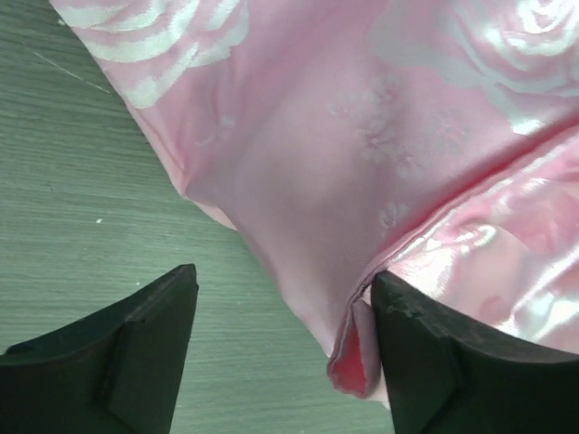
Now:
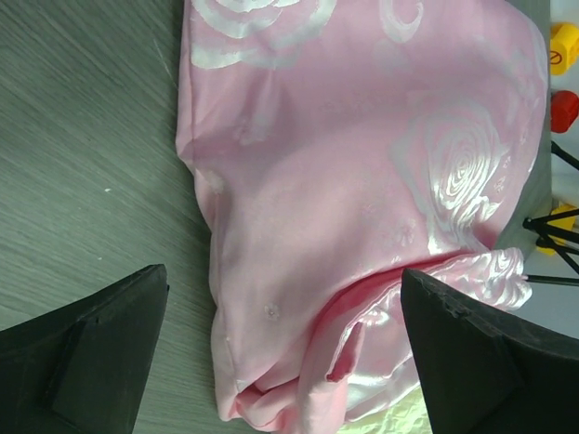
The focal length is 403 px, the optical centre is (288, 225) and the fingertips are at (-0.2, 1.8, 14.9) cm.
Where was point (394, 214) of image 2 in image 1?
[417, 118]
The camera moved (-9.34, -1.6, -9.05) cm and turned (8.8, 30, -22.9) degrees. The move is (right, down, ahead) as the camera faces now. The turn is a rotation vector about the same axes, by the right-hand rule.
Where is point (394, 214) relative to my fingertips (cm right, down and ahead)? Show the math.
Match in image 1: (417, 118)
Lens distortion: small
Without the rotation = (417, 118) rotated by (-8.8, -30, 22.9) degrees = (223, 199)
Disparity in x = 223 - 394 = -171 px
Pixels from centre = 223 - 288 = -65 px
Depth = (focal length * move right - pixels from centre * move ahead) / disparity = (403 * (-9.34) - (-65) * (-9.05)) / (-171) = (-3764.02 - 588.25) / (-171) = -4352.27 / (-171) = 25.5 cm
Right of the camera = (x - centre x) * depth / focal length = (394 - 288) * 25.5 / 403 = 6.7 cm
Down from the camera = (y - centre y) * depth / focal length = (214 - 225) * 25.5 / 403 = -0.7 cm
From the fingertips = (right, down, depth) - fingertips = (6.7, -0.7, 25.5) - (-0.2, 1.8, 14.9) = (6.9, -2.5, 10.6) cm
Would closing now pinch that exact spot? no
